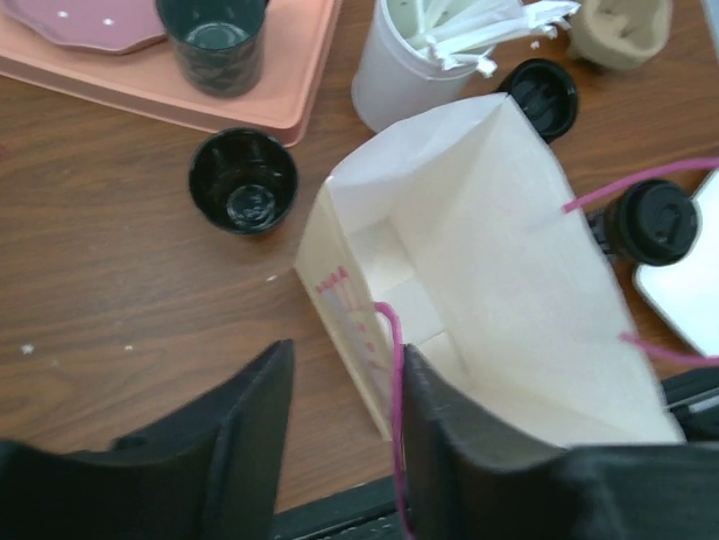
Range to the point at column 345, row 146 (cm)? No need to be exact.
50

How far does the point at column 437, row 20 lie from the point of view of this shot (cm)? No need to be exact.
41

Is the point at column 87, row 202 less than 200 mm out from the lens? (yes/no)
no

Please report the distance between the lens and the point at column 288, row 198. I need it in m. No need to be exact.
0.41

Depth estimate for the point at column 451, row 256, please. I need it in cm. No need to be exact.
39

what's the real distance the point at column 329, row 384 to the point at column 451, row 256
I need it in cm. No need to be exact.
19

